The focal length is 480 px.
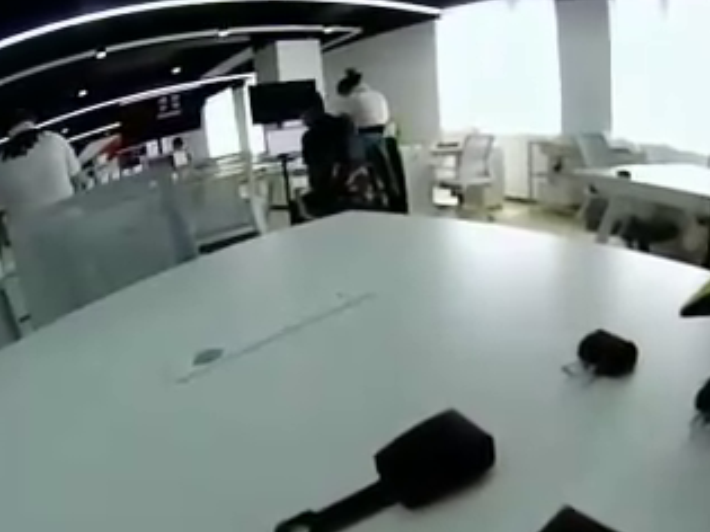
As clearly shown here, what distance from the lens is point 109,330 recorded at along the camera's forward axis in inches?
29.52

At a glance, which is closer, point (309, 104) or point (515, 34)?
point (309, 104)

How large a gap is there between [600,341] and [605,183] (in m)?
1.812

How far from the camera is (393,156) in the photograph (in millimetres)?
3370

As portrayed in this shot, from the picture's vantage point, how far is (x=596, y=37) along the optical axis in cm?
373.1

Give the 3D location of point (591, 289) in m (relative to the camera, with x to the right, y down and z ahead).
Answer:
(0.320, 0.020, 0.599)

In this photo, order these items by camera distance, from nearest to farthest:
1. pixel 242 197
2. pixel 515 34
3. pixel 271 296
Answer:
1. pixel 271 296
2. pixel 242 197
3. pixel 515 34

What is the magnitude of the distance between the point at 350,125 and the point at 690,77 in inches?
112.19

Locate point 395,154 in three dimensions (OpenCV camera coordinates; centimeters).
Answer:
(26.9, -81.3, 338.7)

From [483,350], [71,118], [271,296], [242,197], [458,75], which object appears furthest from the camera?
[71,118]

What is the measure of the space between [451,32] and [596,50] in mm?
1738

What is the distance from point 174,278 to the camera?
0.984m

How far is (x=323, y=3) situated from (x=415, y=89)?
61.35 inches

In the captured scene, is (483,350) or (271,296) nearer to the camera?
(483,350)

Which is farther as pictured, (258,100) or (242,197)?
(258,100)

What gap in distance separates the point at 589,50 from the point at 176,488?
4.743m

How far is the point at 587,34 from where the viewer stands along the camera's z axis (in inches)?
149.19

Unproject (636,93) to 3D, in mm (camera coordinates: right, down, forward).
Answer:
(2359, -1716, 3563)

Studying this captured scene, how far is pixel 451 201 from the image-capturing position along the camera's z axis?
4.399 meters

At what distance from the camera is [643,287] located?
59.6 cm

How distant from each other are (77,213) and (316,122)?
2339mm

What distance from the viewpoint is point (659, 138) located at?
3476 mm

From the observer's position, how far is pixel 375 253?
88.7 centimetres
